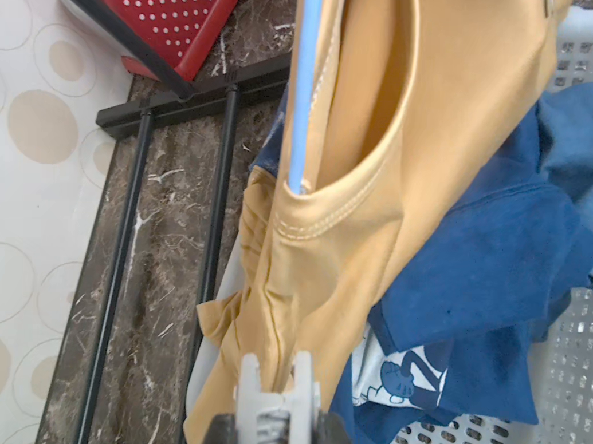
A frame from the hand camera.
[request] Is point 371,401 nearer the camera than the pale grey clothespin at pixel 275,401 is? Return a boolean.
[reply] False
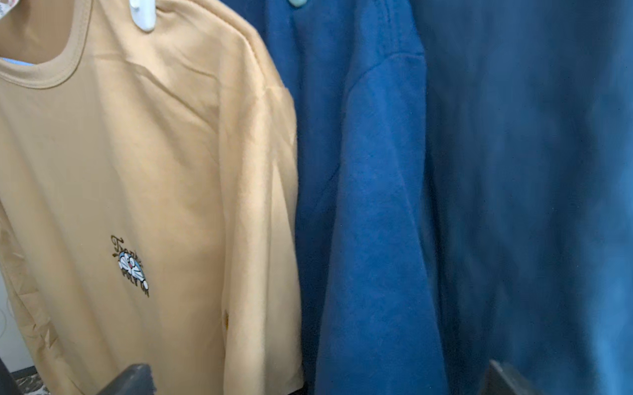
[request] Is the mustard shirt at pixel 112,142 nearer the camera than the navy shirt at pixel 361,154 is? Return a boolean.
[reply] False
